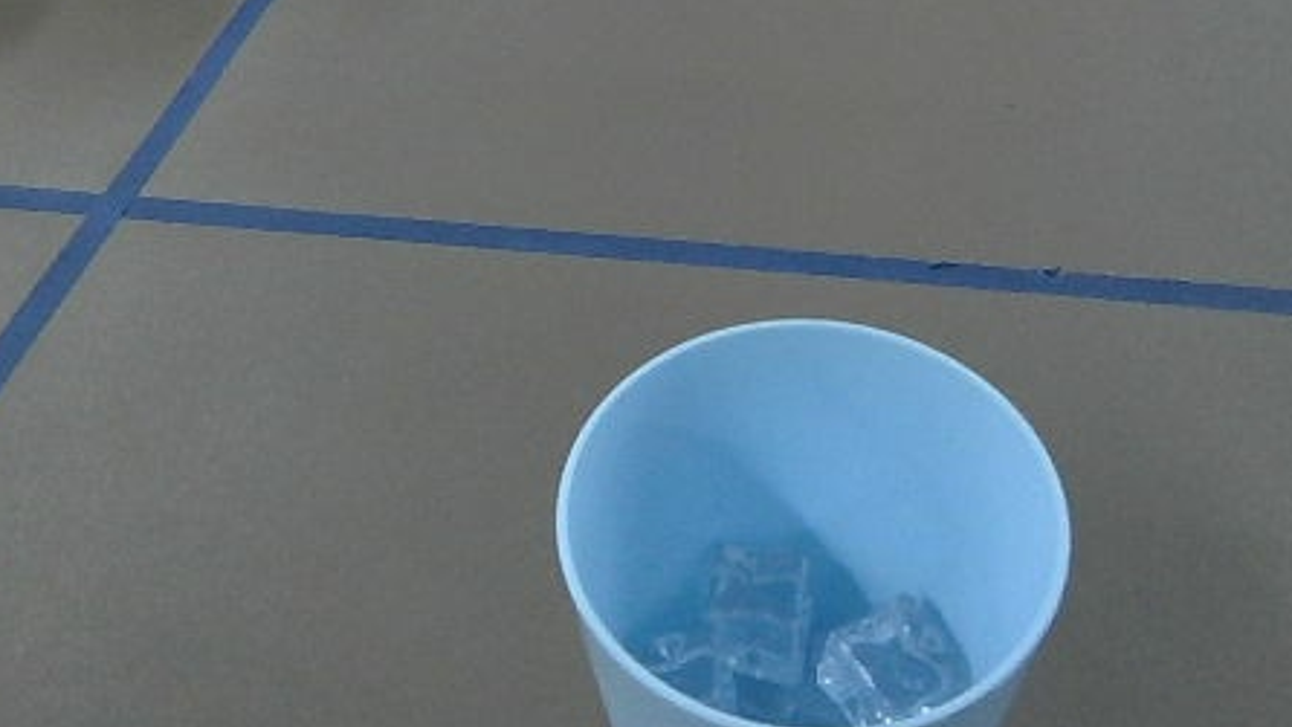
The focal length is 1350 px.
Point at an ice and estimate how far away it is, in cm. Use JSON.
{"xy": [893, 664], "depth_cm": 24.3}
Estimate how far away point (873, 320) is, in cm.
35.5
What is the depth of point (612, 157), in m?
0.407
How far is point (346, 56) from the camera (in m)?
0.447
